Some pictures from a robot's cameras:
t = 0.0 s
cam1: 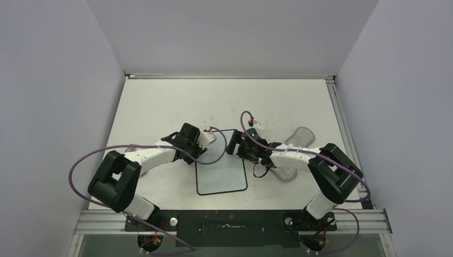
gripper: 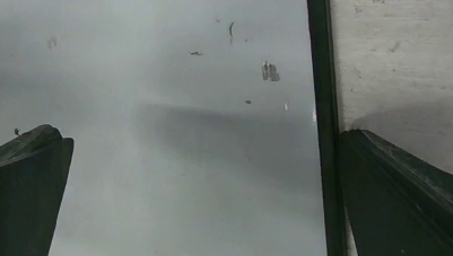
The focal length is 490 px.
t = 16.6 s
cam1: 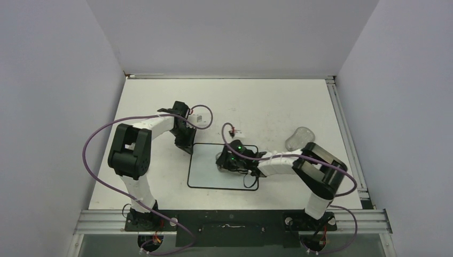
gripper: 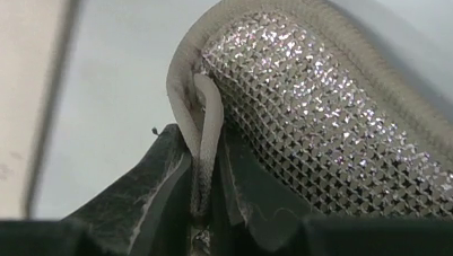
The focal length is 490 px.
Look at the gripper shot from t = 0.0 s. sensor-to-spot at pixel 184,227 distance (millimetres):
195
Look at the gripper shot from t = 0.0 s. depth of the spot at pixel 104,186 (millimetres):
210
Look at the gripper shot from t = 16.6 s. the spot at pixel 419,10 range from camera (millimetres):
120
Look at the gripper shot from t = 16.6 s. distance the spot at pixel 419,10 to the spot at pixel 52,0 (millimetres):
142
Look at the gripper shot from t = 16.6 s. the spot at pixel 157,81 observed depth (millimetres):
171
